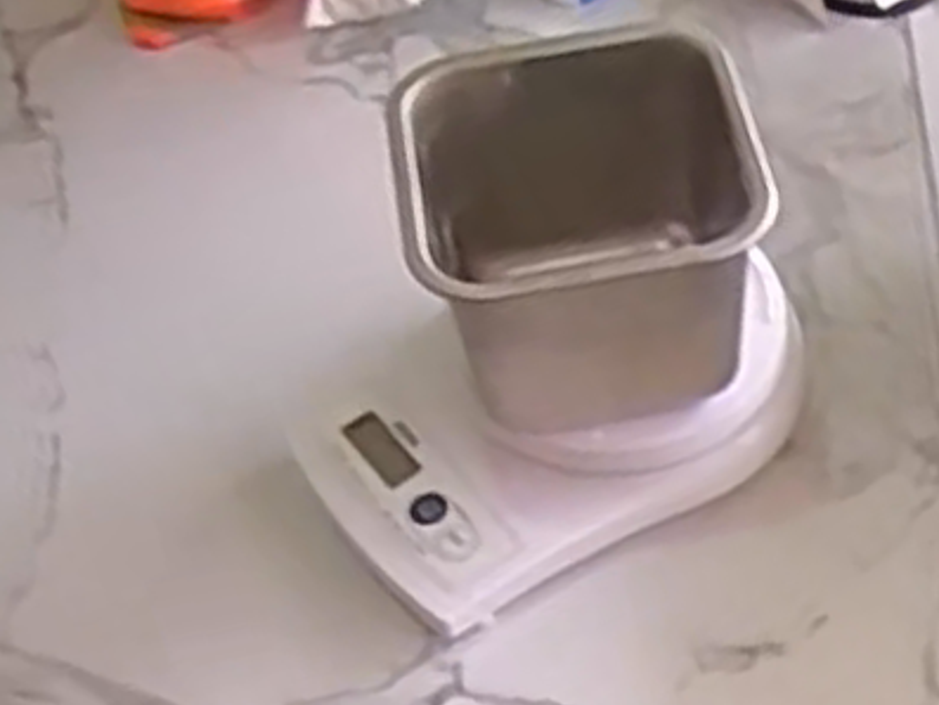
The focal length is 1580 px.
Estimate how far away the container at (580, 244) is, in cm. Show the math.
Edges: (596, 30), (596, 461)
True size ≈ 15.5 cm
Size in the image = 461 − 30 = 431 px
Depth = focal length × true size ÷ size in the image = 1580 × 15.5 ÷ 431 = 56.8 cm
